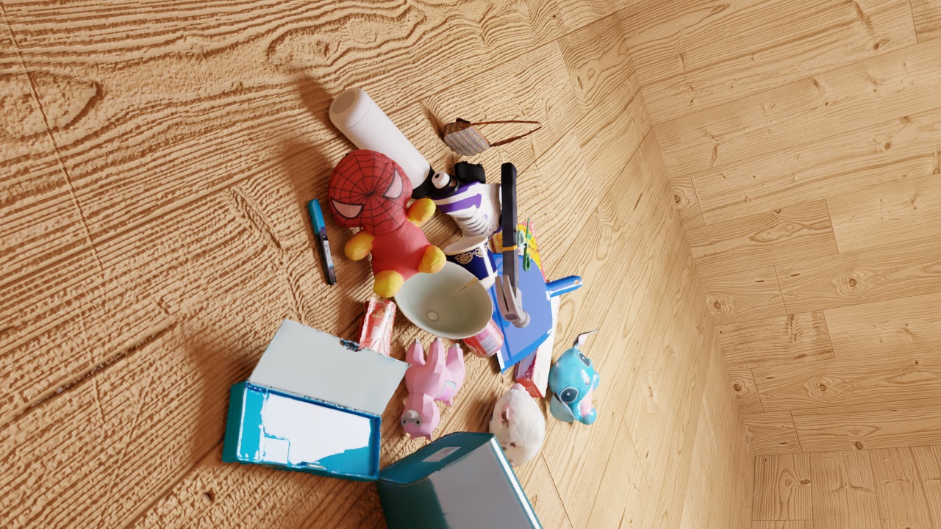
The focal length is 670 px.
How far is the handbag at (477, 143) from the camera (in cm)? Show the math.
Edges: (443, 126), (539, 129)
Actual size across the line of sight: about 18.3 cm
Apparent size = sqrt((539 - 443)^2 + (129 - 126)^2) = 96 px
Distance = focal length * actual size / apparent size = 670 * 18.3 / 96 = 127.7 cm
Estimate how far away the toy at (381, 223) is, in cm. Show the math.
Edges: (347, 153), (414, 275)
Actual size across the line of sight: about 20.6 cm
Apparent size = sqrt((414 - 347)^2 + (275 - 153)^2) = 139 px
Distance = focal length * actual size / apparent size = 670 * 20.6 / 139 = 99.3 cm
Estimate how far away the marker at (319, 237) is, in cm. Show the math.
Edges: (312, 199), (334, 284)
Actual size across the line of sight: about 12.4 cm
Apparent size = sqrt((334 - 312)^2 + (284 - 199)^2) = 88 px
Distance = focal length * actual size / apparent size = 670 * 12.4 / 88 = 94.4 cm
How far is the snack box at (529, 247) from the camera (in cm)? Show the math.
Edges: (529, 219), (542, 275)
Actual size across the line of sight: about 12.2 cm
Apparent size = sqrt((542 - 529)^2 + (275 - 219)^2) = 57 px
Distance = focal length * actual size / apparent size = 670 * 12.2 / 57 = 143.4 cm
